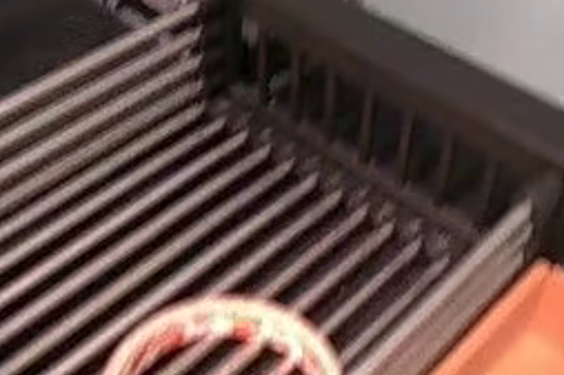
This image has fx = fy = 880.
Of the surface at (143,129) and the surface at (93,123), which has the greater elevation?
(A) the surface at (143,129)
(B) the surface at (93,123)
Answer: B
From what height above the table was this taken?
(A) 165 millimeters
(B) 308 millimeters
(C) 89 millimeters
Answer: B
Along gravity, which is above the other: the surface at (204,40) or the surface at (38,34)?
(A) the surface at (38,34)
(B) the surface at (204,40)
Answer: B
